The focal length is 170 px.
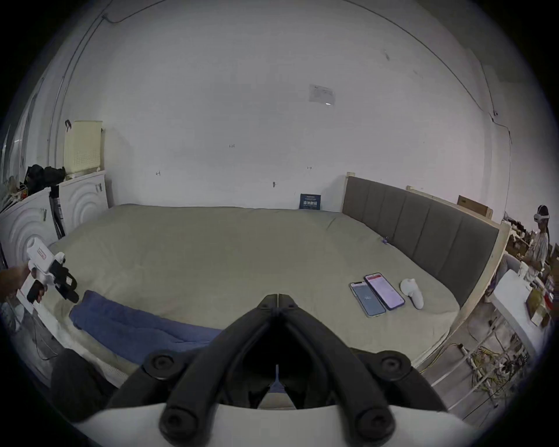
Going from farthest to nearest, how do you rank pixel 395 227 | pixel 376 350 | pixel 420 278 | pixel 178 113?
pixel 178 113
pixel 395 227
pixel 420 278
pixel 376 350

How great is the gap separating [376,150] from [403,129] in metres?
0.480

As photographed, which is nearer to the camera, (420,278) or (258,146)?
(420,278)

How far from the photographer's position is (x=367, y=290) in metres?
0.461

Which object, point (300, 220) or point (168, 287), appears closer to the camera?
point (168, 287)

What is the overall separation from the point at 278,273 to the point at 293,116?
113.6 centimetres

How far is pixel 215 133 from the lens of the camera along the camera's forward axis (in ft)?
3.478

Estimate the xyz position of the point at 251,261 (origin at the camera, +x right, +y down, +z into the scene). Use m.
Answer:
(-0.099, 0.134, 0.572)

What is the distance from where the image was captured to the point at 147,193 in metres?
1.124

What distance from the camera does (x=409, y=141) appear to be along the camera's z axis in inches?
49.23

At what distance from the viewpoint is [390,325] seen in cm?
32.6

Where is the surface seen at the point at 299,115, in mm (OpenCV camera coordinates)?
(154, -835, 1090)

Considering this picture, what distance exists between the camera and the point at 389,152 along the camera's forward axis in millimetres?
1273

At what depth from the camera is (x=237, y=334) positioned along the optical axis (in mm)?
64

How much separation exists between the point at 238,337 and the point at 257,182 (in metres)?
1.244

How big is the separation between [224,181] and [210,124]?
0.463 meters

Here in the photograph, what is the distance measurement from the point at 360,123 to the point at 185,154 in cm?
147.7

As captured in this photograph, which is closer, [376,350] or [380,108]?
[376,350]

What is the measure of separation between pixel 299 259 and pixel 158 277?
0.499 m

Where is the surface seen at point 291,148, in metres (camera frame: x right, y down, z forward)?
(0.087, -0.576, 1.180)

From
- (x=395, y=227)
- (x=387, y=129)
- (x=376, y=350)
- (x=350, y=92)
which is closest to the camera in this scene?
(x=376, y=350)

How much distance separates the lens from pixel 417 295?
38.5 centimetres

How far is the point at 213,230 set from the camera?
30.95 inches
